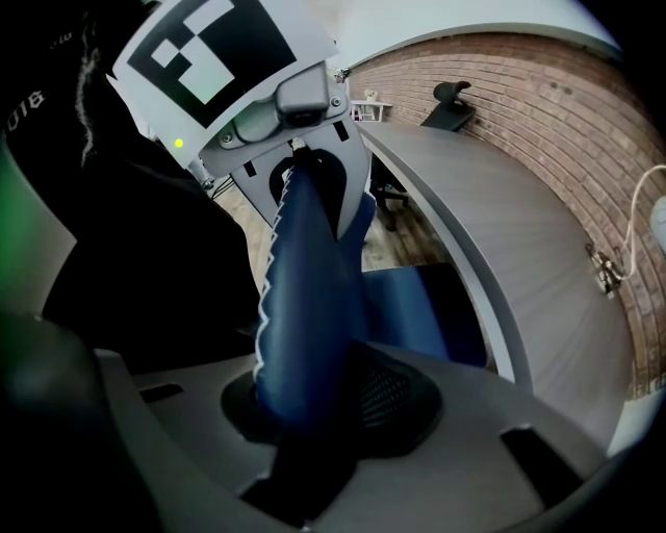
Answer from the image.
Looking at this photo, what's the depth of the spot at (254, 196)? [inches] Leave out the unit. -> 4.1
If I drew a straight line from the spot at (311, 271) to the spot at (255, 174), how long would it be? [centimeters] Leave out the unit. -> 8.0
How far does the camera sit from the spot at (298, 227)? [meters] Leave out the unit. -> 0.082
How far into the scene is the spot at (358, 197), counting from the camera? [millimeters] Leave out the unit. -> 122
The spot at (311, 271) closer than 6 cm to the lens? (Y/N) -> N.
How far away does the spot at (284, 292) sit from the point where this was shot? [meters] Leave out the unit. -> 0.063
